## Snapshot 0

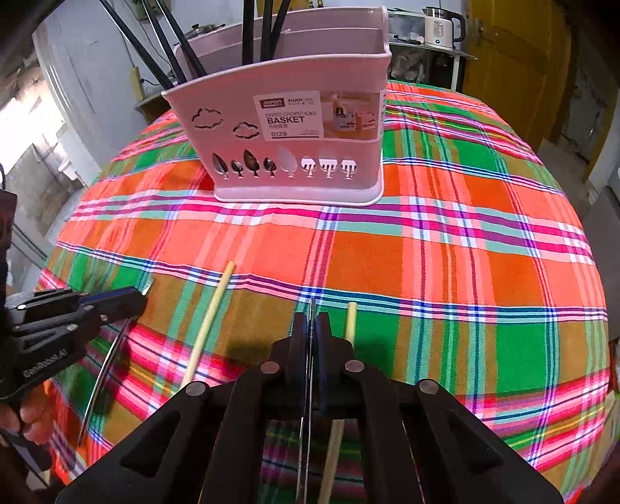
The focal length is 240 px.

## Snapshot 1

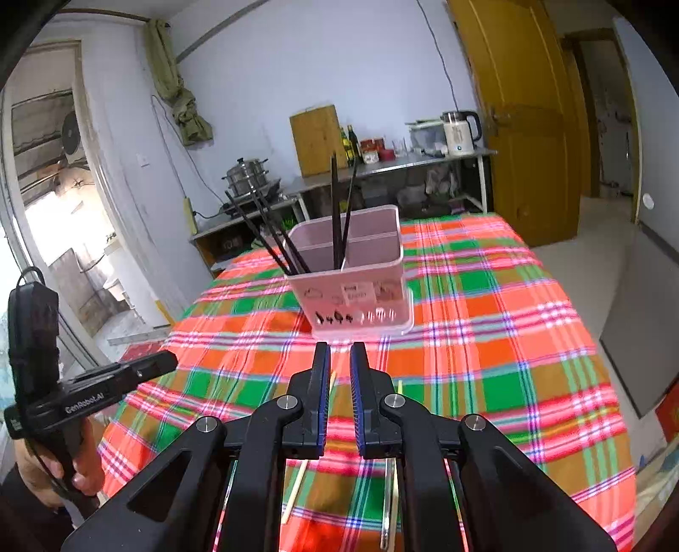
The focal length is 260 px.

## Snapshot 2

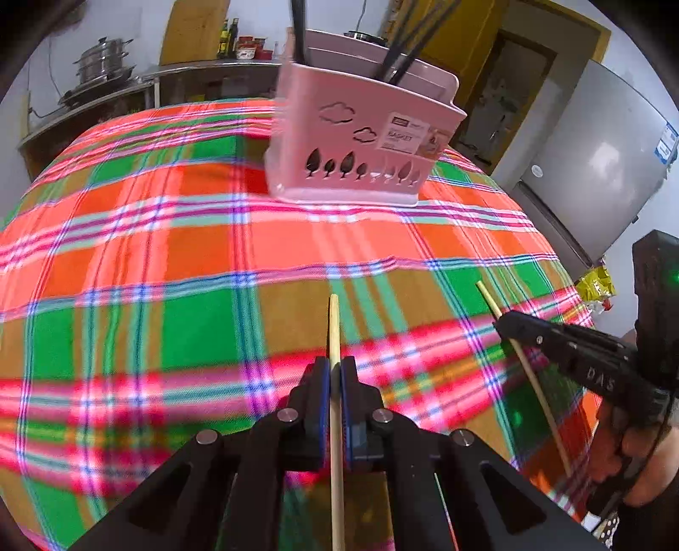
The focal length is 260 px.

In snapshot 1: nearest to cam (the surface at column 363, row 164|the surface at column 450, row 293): The surface at column 450, row 293.
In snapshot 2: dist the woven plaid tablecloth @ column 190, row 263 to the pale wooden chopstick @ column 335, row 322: 0.094 m.
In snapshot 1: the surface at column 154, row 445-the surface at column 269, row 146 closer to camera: The surface at column 154, row 445.
